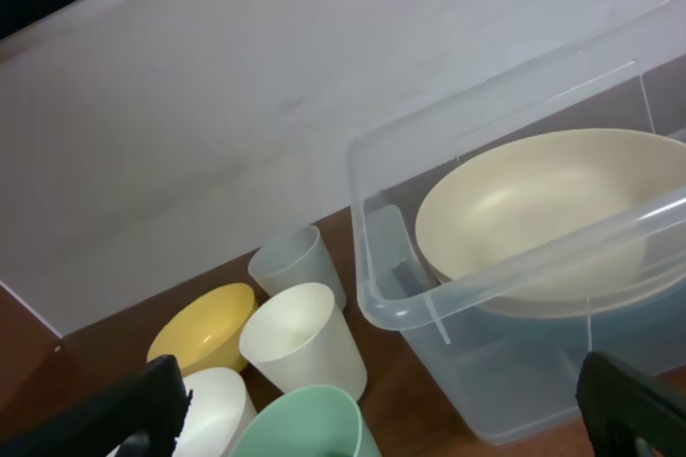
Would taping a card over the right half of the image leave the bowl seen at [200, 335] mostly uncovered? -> yes
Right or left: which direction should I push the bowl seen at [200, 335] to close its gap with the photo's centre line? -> right
